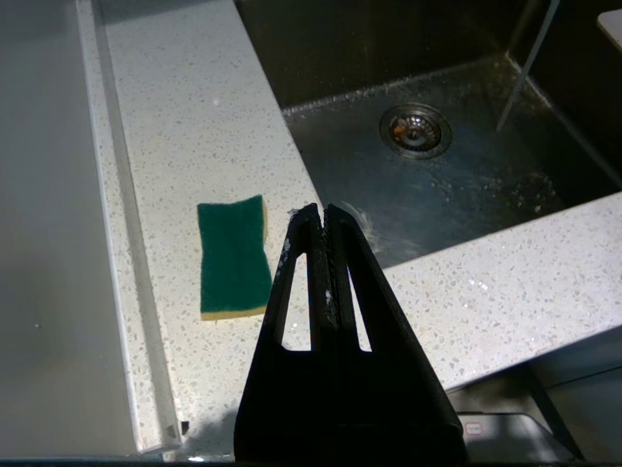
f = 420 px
Is the spot at pixel (174,266) more distant from the camera than 20 cm?
yep
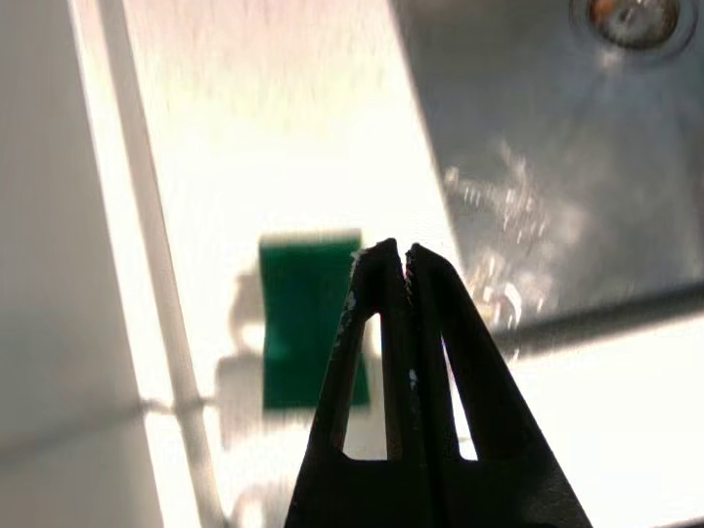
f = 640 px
Is the spot at pixel (265,217) more distant from the camera than 20 cm?
yep
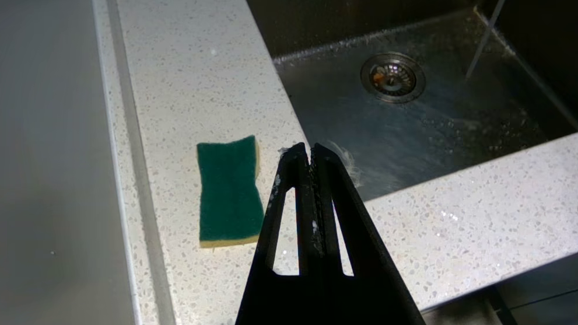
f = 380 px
Is the spot at pixel (216,279) more distant from the camera than 50 cm?
nope
